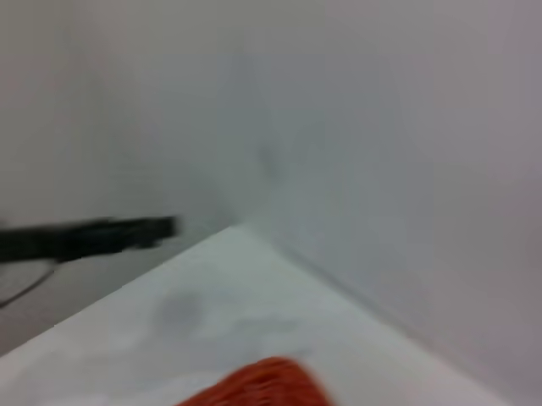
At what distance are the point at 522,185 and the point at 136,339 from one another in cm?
47.4

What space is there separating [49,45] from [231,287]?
19.86 inches

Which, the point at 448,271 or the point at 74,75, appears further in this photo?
the point at 74,75

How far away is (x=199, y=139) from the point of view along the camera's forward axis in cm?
72.9

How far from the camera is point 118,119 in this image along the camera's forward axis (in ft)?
3.04

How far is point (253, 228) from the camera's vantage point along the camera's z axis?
0.72 metres

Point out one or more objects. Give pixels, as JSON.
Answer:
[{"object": "basket", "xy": [262, 386]}]

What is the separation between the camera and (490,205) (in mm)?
321

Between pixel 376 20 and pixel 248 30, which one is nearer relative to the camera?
pixel 376 20

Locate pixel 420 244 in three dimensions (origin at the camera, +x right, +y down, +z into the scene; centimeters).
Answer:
(11.4, 3.2, 40.7)

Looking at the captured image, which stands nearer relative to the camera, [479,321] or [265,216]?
[479,321]

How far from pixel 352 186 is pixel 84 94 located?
0.60 metres

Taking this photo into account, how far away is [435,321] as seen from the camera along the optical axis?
1.447 feet

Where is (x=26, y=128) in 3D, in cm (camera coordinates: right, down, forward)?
(-40.6, -12.4, 84.1)

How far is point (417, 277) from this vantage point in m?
0.43

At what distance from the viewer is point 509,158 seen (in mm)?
292

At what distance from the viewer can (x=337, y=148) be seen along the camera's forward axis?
44.9cm

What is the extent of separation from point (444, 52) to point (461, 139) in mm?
54
